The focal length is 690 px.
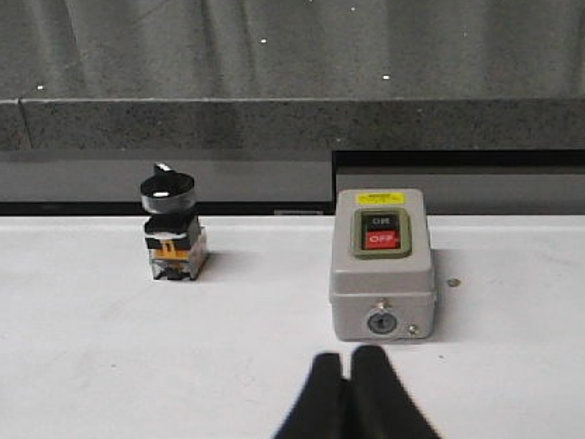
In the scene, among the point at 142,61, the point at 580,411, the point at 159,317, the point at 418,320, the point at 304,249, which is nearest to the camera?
the point at 580,411

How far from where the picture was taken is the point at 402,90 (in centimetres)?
49.1

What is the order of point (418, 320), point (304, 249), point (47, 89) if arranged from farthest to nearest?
point (47, 89) → point (304, 249) → point (418, 320)

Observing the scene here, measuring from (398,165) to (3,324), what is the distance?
11.29 inches

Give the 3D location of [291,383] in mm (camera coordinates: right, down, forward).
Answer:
(0, 87, 372)

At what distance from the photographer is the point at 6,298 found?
0.46 metres

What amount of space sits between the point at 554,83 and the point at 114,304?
33.7 cm

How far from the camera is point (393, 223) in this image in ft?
1.34

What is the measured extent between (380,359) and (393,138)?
0.40m

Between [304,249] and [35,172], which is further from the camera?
[35,172]

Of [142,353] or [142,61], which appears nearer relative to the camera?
[142,353]

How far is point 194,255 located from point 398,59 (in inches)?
9.34

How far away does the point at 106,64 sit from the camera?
58.8 cm

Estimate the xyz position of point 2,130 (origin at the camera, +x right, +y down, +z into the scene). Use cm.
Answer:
(-20.9, -6.5, 52.1)

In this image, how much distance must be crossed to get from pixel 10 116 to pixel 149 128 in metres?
0.10

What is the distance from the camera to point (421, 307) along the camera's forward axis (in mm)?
377

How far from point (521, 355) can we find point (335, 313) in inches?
4.12

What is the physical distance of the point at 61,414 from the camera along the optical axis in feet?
1.20

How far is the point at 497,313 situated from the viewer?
409 mm

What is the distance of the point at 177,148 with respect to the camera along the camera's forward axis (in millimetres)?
513

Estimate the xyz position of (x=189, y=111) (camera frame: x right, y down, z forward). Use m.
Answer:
(-0.073, -0.076, 0.498)

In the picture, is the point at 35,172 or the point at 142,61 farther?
the point at 142,61

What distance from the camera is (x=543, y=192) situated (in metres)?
0.51
